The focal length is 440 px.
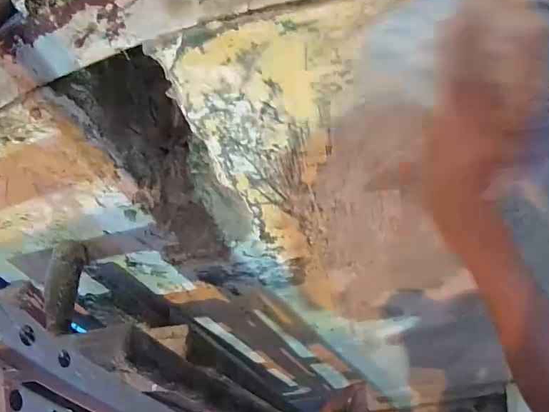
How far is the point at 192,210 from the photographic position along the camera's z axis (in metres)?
0.462

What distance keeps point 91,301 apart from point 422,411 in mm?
1448

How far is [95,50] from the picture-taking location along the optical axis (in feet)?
0.900

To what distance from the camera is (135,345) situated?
38.3 cm

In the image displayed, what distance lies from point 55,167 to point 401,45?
0.311 meters

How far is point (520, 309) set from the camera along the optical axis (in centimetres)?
32.2

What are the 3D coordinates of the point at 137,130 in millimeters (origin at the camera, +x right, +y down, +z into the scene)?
(-134, -73, 405)

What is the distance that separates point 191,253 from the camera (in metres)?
0.516

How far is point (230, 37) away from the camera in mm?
269

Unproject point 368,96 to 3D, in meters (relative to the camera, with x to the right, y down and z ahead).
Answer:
(0.066, -0.081, 0.311)

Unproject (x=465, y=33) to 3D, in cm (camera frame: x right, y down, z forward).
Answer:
(11.9, -11.9, 25.5)

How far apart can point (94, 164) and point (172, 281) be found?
245 mm

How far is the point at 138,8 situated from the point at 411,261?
438mm

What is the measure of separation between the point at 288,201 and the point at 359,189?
0.069 metres

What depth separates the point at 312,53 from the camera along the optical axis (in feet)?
0.925

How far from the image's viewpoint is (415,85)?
0.285 meters

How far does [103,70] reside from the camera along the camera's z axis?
1.098 ft
